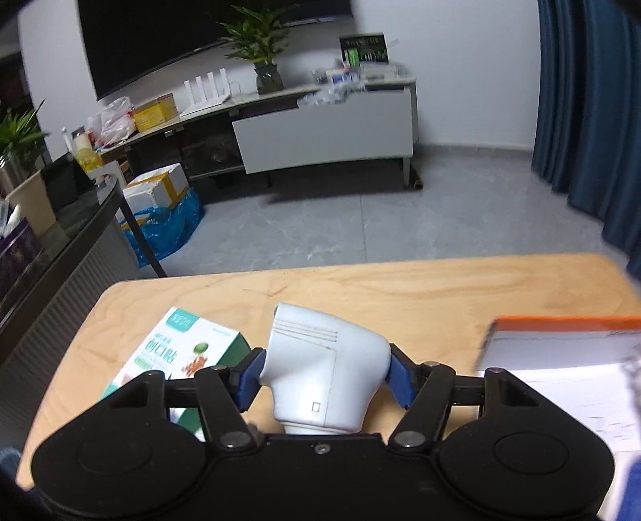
The estimated depth of the spot at pixel (508,366) from the camera is fifteen centimetres.
The z-distance from the camera to the white plug adapter @ (317,341) is eleven centimetres.
Measured from the camera, the closer of the spot at pixel (130,277) and the spot at pixel (204,340) is the spot at pixel (204,340).
The estimated distance from the spot at pixel (508,366) to the white plug adapter @ (317,341) is twelve centimetres.
The distance from the camera to the spot at pixel (109,144) is one hundred three centimetres.
In camera coordinates, the spot at pixel (334,166) has a depth of one hundred thirty-eight centimetres.
